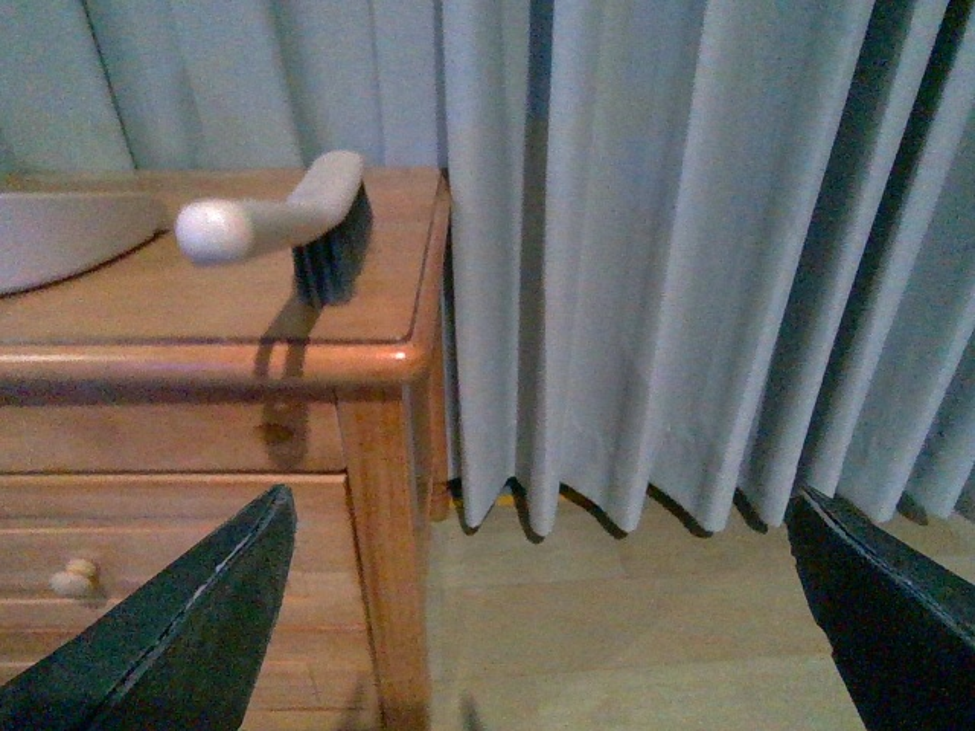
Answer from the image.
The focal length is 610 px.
Question: Report the depth value at the pale handle @ (76, 582). Report lengths in inches.
Answer: 16.0

Question: Report the depth value at the brush @ (323, 221). Report lengths in inches.
Answer: 12.7

Question: is the pale handle @ (76, 582) over 0.54 inches wide
Answer yes or no.
Answer: yes

Question: How far off is the pale handle @ (76, 582) from the brush @ (323, 221)? Report lengths in inches.
Answer: 12.0

